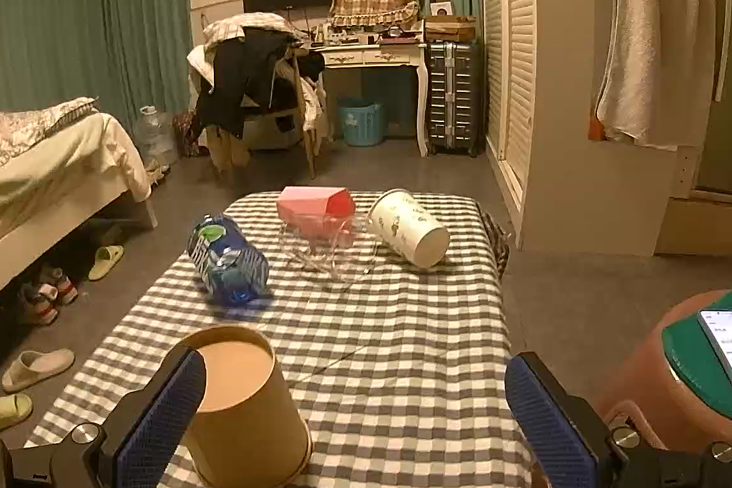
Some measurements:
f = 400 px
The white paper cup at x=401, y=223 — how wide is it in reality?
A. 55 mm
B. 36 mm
A
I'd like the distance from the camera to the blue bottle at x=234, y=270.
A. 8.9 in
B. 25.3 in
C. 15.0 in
C
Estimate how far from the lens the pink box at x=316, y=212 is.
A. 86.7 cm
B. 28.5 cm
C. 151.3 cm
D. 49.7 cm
D
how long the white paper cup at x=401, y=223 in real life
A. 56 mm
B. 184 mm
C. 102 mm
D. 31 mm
C
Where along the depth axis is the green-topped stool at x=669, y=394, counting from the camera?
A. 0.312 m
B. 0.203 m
A
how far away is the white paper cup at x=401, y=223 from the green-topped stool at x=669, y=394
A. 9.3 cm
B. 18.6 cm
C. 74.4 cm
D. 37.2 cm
D
